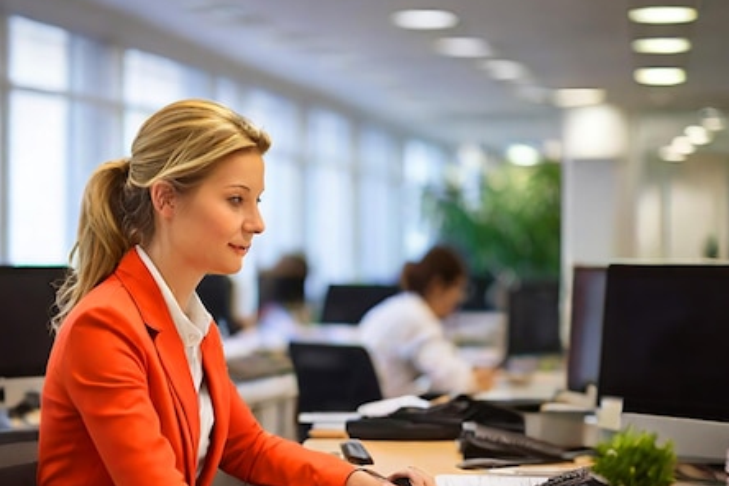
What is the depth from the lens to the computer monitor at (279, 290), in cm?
798.8
